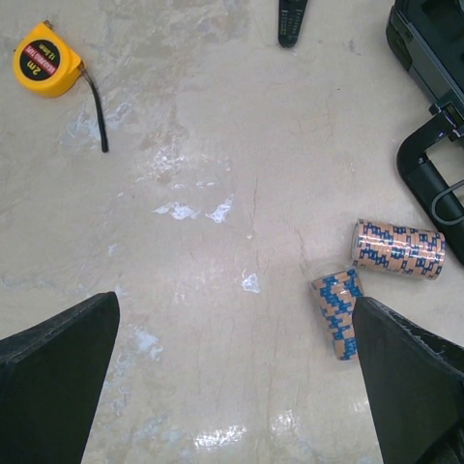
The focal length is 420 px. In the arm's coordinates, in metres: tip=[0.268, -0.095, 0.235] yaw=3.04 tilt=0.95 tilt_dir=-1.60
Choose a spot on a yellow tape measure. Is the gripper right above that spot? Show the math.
Yellow tape measure: pixel (46, 65)
Where the gripper would land: (272, 288)
Offset right in the image ≈ -0.209 m
Offset up in the image ≈ 0.204 m
Image right, in the arm's axes = (cos(yaw), sin(yaw)) = (cos(3.04), sin(3.04)) = (-0.995, 0.101)
Image up, in the arm's axes = (-sin(yaw), cos(yaw)) = (-0.101, -0.995)
Move = offset right × image right + offset up × image up = -0.209 × (-0.995, 0.101) + 0.204 × (-0.101, -0.995) = (0.187, -0.224) m
Goal = tip + move = (0.268, -0.095) + (0.187, -0.224) = (0.455, -0.319) m
Distance to move = √(0.187² + (-0.224)²) = 0.292 m
Lined up (within 0.02 m)? 0.292 ≥ 0.02, so no
